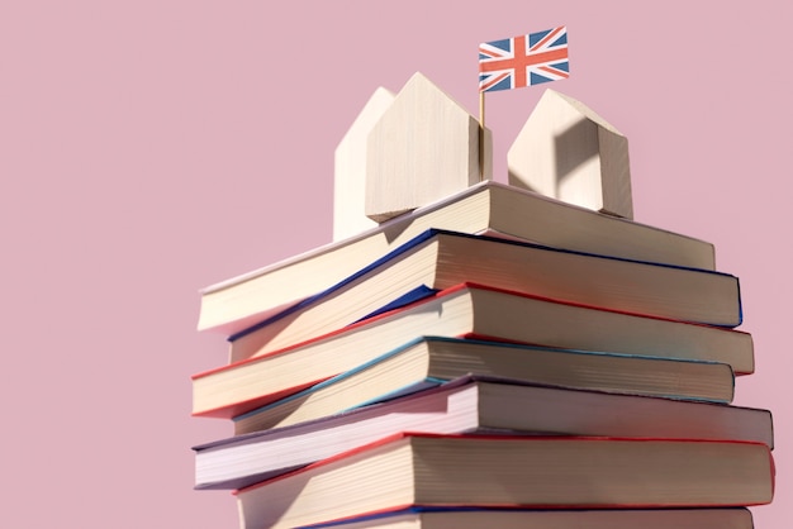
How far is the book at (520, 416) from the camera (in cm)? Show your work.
Endpoints: (195, 453), (758, 409)
Real span ~ 20.7 cm
Span in pixels = sqrt((758 - 195)**2 + (453 - 409)**2) = 565 px
Focal length ~ 1830 px
Distance from the camera = focal length * real span / span in pixels = 1830 * 20.7 / 565 = 67.0 cm
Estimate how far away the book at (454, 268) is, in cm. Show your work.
Endpoints: (233, 335), (740, 300)
Real span ~ 19.3 cm
Span in pixels = sqrt((740 - 233)**2 + (335 - 300)**2) = 508 px
Distance from the camera = focal length * real span / span in pixels = 1830 * 19.3 / 508 = 69.5 cm
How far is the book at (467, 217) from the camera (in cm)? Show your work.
Endpoints: (196, 318), (715, 249)
Real span ~ 20.5 cm
Span in pixels = sqrt((715 - 196)**2 + (318 - 249)**2) = 524 px
Distance from the camera = focal length * real span / span in pixels = 1830 * 20.5 / 524 = 71.6 cm
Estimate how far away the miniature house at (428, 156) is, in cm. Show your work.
Endpoints: (419, 72), (419, 207)
Real span ~ 5.2 cm
Span in pixels = 207 - 72 = 135 px
Distance from the camera = focal length * real span / span in pixels = 1830 * 5.2 / 135 = 70.5 cm
